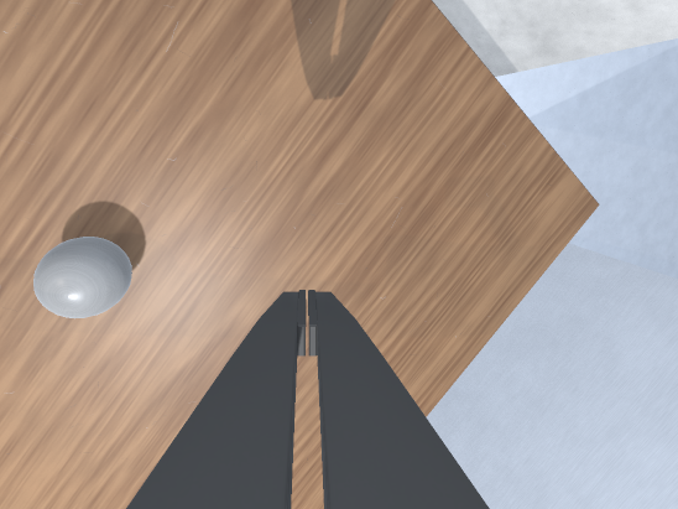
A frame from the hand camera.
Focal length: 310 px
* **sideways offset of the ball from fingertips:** left: 0.12 metres
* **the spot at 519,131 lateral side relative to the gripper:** right
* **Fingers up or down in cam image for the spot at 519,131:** up
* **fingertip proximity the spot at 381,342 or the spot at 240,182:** the spot at 240,182
